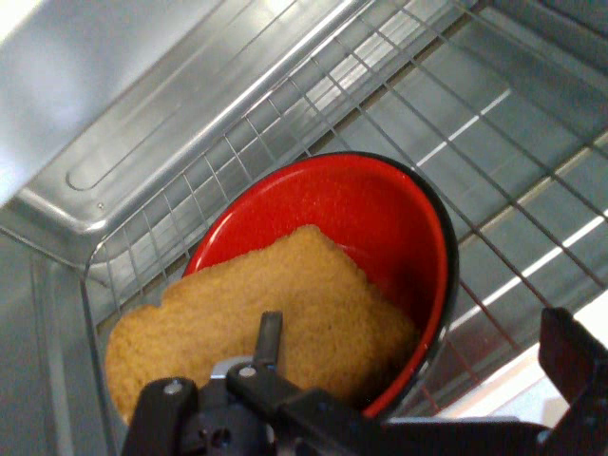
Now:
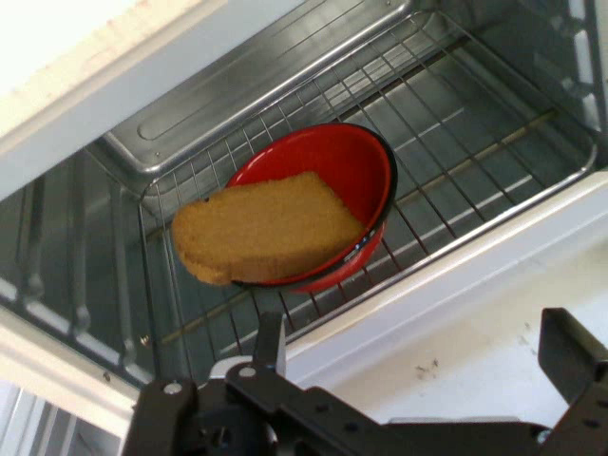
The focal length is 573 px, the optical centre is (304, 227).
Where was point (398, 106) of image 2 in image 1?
[414, 101]
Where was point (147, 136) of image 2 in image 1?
[81, 185]
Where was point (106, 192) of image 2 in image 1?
[28, 276]
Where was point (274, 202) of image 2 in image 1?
[261, 290]
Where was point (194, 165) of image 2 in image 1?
[148, 216]
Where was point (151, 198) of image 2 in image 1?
[100, 266]
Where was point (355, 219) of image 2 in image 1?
[392, 305]
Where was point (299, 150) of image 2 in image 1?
[287, 197]
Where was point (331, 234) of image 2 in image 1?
[359, 339]
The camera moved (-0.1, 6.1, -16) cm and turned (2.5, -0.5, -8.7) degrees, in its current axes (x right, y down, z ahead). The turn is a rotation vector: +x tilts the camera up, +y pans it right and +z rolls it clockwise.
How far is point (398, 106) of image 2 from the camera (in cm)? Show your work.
Same point in image 1: (414, 101)
Lens distortion: small
With the camera's turn undone = (414, 101) rotated by (-2.5, 0.5, 8.7) degrees = (434, 145)
Parallax in y = 145 - 106 = 39 px
Pixels from centre = 145 - 227 = -82 px
Depth = (focal length * move down - pixels from centre * move ahead) / parallax = (573 * 6.1 - (-82) * (-16)) / 39 = (3495.3 - 1312) / 39 = 2183.3 / 39 = 56.0 cm
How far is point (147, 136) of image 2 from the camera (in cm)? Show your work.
Same point in image 1: (81, 185)
Lens distortion: small
With the camera's turn undone = (81, 185) rotated by (-2.5, 0.5, 8.7) degrees = (94, 177)
Parallax in x = 94 - 147 = -53 px
Pixels from centre = 94 - 304 = -210 px
Depth = (focal length * move right - pixels from centre * move ahead) / parallax = (573 * (-0.1) - (-210) * (-16)) / (-53) = (-57.3 - 3360) / (-53) = -3417.3 / (-53) = 64.5 cm
